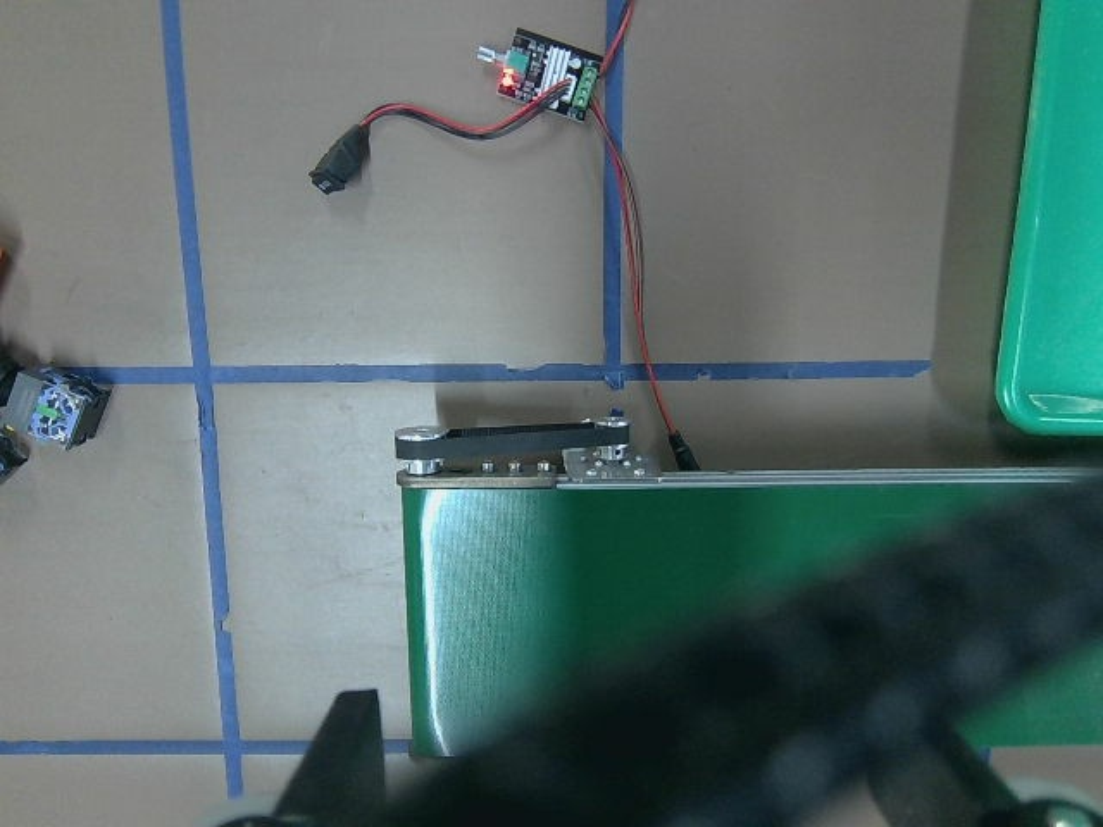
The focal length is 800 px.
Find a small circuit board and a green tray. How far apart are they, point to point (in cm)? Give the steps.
Small circuit board: at (542, 61), depth: about 42.7 cm
Green tray: at (1052, 345), depth: about 46.1 cm
Gap across the image: about 32.9 cm
Depth gap = 46.1 - 42.7 = 3.4 cm
Straight-line distance = sqrt(gap across the image^2 + depth gap^2) = sqrt(32.9^2 + 3.4^2) = 33.1 cm
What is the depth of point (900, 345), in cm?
46.4
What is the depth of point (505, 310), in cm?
45.8
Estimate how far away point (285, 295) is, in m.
0.455
